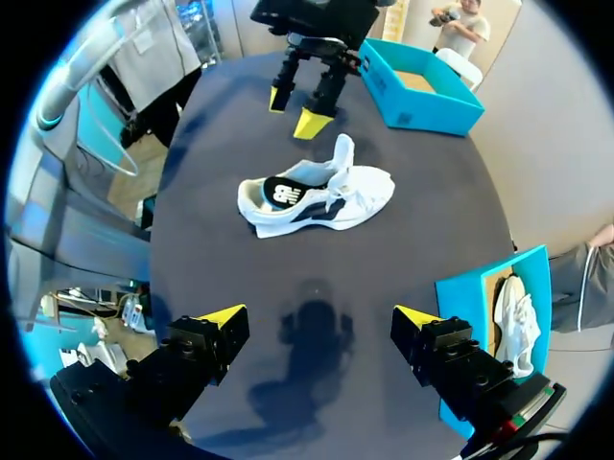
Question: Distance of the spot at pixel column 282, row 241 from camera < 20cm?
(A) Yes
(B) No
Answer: (B)

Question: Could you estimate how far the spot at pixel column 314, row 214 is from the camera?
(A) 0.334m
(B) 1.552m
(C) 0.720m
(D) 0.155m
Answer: (A)

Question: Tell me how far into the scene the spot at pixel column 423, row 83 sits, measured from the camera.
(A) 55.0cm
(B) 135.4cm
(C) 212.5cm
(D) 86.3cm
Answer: (A)

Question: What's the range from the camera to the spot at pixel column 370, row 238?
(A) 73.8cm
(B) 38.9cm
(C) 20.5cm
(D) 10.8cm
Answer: (B)

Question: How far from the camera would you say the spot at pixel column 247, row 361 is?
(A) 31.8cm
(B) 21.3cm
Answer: (A)

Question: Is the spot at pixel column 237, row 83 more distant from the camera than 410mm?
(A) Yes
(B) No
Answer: (A)

